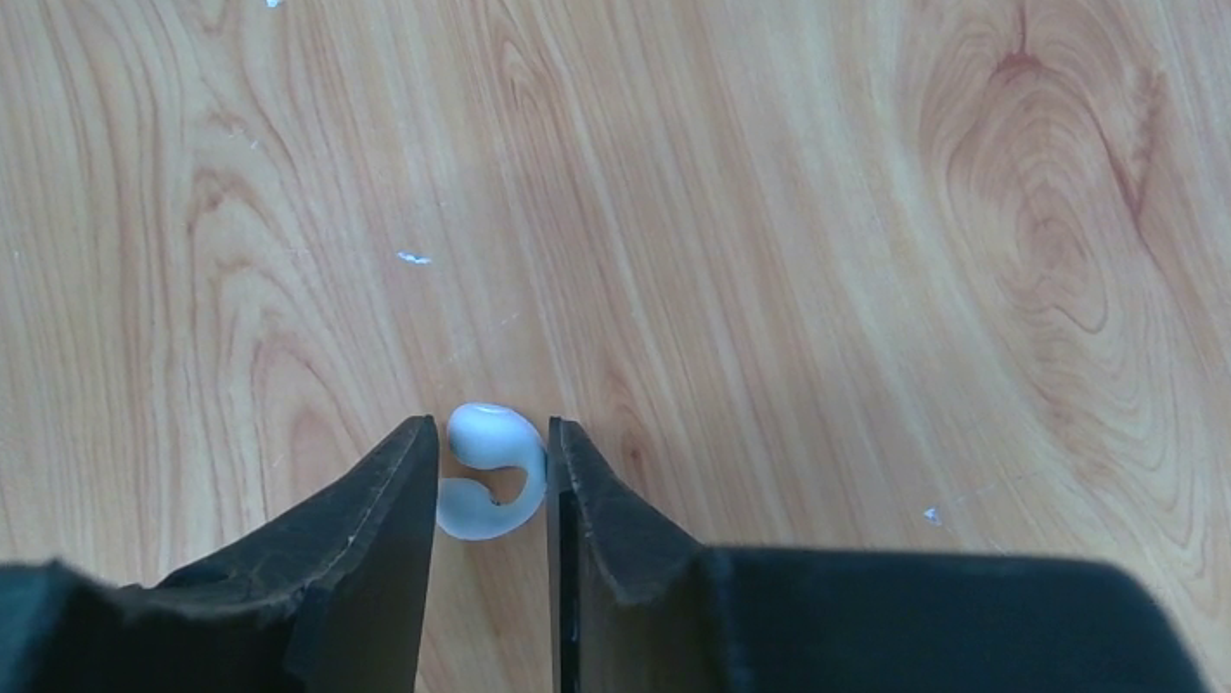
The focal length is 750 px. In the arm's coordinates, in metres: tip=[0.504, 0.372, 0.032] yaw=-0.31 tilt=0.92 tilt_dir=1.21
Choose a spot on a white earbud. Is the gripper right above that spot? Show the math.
White earbud: at (496, 440)
Where the gripper would land: (481, 435)
Offset right in the image ≈ 0.003 m
Offset up in the image ≈ -0.001 m
Image right, in the arm's axes = (cos(yaw), sin(yaw)) = (cos(-0.31), sin(-0.31)) = (0.952, -0.305)
Image up, in the arm's axes = (-sin(yaw), cos(yaw)) = (0.305, 0.952)
Move = offset right * image right + offset up * image up = 0.003 * (0.952, -0.305) + (-0.001) * (0.305, 0.952) = (0.003, -0.002) m
Target = tip + move = (0.504, 0.372) + (0.003, -0.002) = (0.507, 0.370) m
Distance to move = sqrt(0.003^2 + (-0.002)^2) = 0.004 m
Lined up (within 0.02 m)? 0.004 < 0.02, so yes
